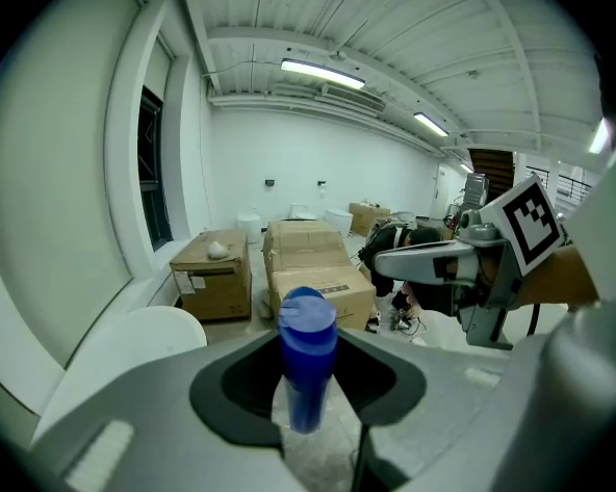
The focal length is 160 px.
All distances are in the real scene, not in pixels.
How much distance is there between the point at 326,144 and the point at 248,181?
1.639 m

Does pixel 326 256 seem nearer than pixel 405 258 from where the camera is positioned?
No

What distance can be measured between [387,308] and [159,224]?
2369 millimetres

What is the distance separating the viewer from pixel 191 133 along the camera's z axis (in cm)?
133.2

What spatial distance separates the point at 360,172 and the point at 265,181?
6.590 feet

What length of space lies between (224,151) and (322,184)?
74.32 inches

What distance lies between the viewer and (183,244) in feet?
4.264

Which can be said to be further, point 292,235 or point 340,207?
point 340,207

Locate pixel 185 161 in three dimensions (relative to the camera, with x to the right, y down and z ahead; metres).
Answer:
(-1.266, -0.897, 1.277)

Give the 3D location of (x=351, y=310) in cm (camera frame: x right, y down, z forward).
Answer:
(23.7, 35.0, 80.2)

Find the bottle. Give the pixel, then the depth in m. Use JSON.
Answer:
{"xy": [307, 343], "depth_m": 0.080}

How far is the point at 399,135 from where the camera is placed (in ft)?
9.368

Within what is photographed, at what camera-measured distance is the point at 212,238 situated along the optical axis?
115.1 cm

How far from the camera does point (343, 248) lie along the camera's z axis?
1.105 m

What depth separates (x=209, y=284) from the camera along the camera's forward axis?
0.841m

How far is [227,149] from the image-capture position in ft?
7.355

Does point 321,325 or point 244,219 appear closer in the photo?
point 321,325

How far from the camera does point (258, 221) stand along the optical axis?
2.396m
